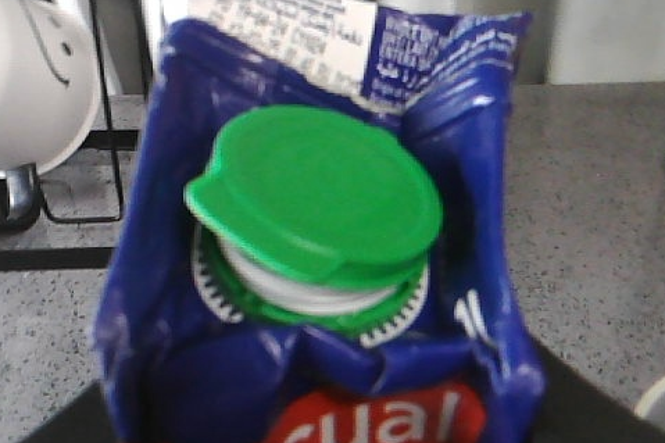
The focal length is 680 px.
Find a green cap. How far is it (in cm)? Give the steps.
Location: (311, 189)
Edge pixels: (214, 150), (429, 245)
Apparent size = sqrt((429 - 214)^2 + (245 - 150)^2) = 235 px
True size ≈ 2.7 cm
Distance = focal length * true size / apparent size = 680 * 2.7 / 235 = 7.8 cm
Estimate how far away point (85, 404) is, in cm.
7.8
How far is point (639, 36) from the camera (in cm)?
50.4
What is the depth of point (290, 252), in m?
0.072
